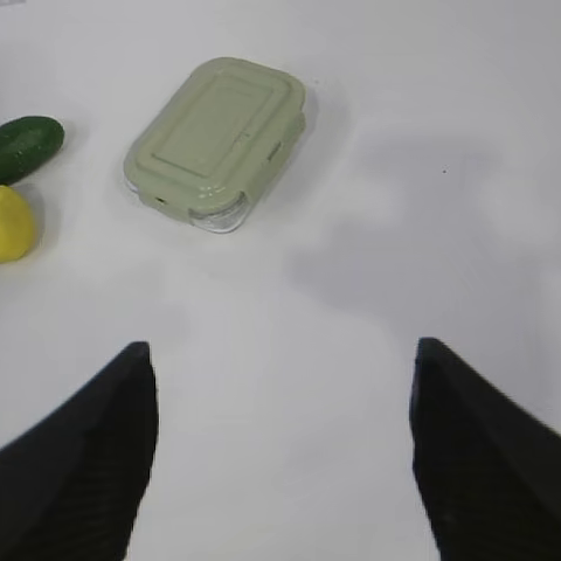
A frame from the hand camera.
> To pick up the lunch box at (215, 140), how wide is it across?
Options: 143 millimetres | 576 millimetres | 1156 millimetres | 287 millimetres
143 millimetres
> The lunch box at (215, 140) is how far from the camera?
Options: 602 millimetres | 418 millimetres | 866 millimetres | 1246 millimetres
418 millimetres
